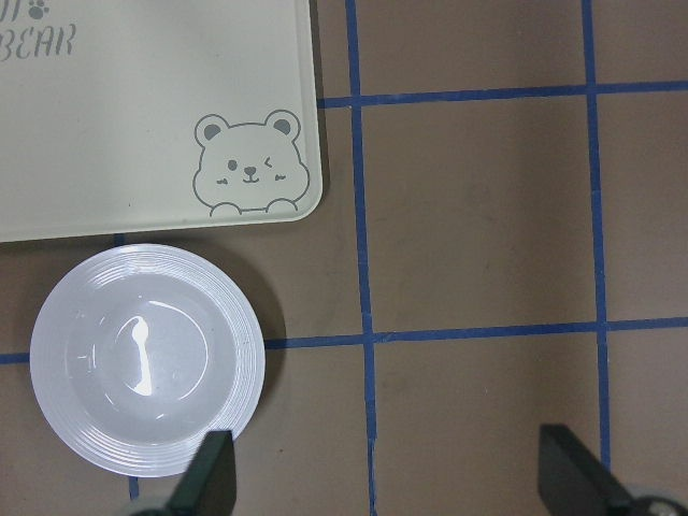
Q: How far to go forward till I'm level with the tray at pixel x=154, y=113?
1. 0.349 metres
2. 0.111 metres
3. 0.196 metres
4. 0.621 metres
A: 1
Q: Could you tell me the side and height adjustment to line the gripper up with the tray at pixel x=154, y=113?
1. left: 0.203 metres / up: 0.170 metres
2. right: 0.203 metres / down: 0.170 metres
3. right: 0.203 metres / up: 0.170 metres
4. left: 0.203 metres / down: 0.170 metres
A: 1
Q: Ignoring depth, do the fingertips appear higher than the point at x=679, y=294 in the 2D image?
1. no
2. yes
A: 1
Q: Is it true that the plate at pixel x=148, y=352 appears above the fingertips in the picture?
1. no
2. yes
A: 2
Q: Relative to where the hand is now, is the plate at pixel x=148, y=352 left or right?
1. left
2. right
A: 1
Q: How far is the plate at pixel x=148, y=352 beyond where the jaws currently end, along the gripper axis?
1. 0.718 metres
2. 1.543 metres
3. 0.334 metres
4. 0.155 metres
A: 3
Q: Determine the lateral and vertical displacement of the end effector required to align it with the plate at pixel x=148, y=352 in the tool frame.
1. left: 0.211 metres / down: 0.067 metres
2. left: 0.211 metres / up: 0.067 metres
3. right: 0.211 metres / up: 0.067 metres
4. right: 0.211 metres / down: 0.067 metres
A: 1
